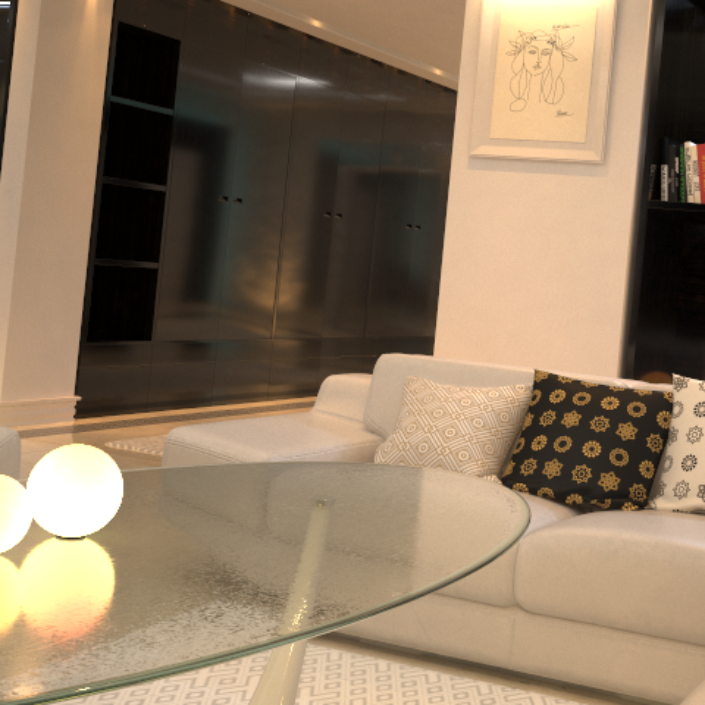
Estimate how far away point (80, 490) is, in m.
1.974
